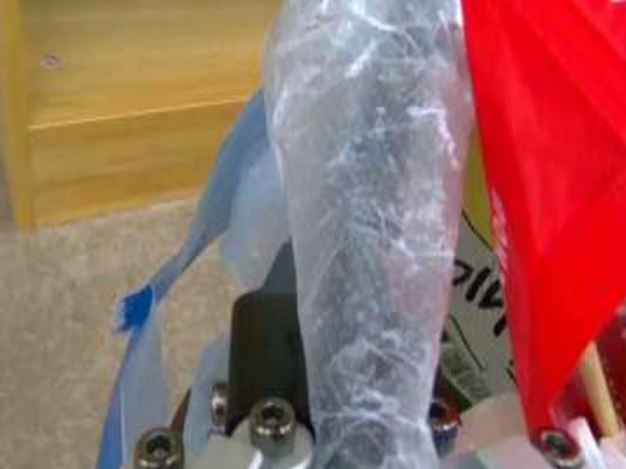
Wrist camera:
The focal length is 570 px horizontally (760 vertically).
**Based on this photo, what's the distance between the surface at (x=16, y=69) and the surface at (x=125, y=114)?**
As the crow flies, the surface at (x=16, y=69) to the surface at (x=125, y=114) is 100 millimetres.

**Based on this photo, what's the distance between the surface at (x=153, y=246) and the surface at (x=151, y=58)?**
As the crow flies, the surface at (x=153, y=246) to the surface at (x=151, y=58) is 141 millimetres.

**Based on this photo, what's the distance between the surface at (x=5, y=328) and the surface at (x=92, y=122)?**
As the crow flies, the surface at (x=5, y=328) to the surface at (x=92, y=122) is 154 millimetres.

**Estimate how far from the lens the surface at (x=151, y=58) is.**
The surface at (x=151, y=58) lies at roughly 574 millimetres from the camera.

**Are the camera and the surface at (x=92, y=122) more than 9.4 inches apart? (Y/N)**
Y

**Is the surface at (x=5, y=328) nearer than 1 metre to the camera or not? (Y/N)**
Y

